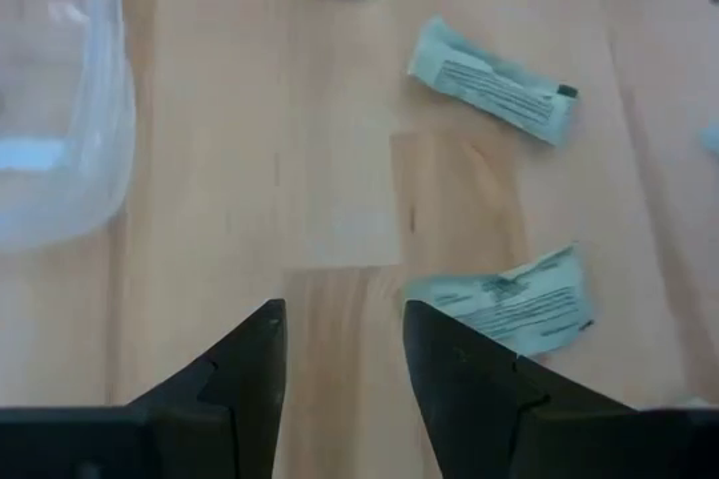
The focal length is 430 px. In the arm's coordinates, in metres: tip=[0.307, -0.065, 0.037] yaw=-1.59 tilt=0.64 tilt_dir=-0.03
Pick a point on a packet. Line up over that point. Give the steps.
Packet: at (515, 300)
Going straight down, the gripper lands at: (337, 331)
Gap right in the picture ≈ 0.059 m
Gap up in the picture ≈ 0.010 m
Picture right, in the arm's axes = (cos(yaw), sin(yaw)) = (cos(-1.59), sin(-1.59)) = (-0.019, -1.000)
Picture up, in the arm's axes = (-sin(yaw), cos(yaw)) = (1.000, -0.019)
Move = gap right × picture right + gap up × picture up = 0.059 × (-0.019, -1.000) + 0.010 × (1.000, -0.019) = (0.009, -0.059) m
Target = tip + move = (0.307, -0.065) + (0.009, -0.059) = (0.316, -0.124) m
Distance to move = √(0.009² + (-0.059)²) = 0.060 m
Lined up already (within 0.02 m)? 0.060 ≥ 0.02, so no
